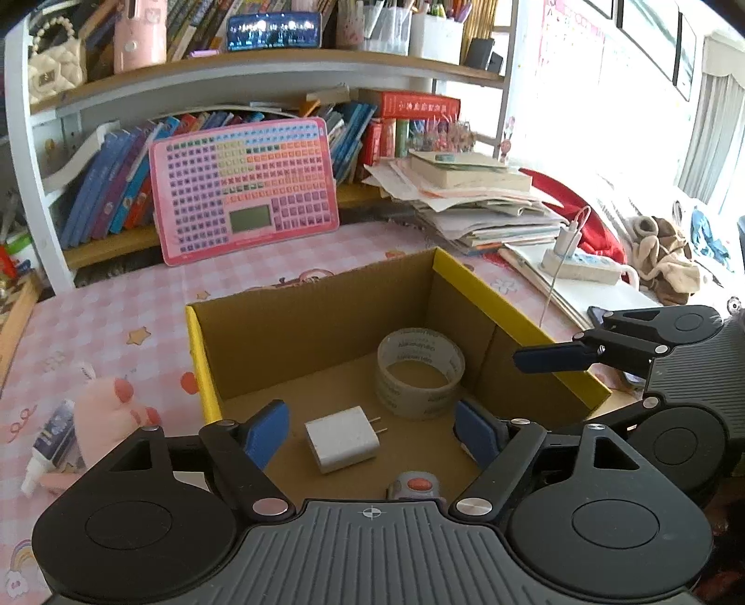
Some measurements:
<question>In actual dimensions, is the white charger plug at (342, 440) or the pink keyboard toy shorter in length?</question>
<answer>white charger plug</answer>
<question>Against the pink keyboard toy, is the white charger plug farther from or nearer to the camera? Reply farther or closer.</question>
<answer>closer</answer>
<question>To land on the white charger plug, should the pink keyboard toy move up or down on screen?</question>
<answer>down</answer>
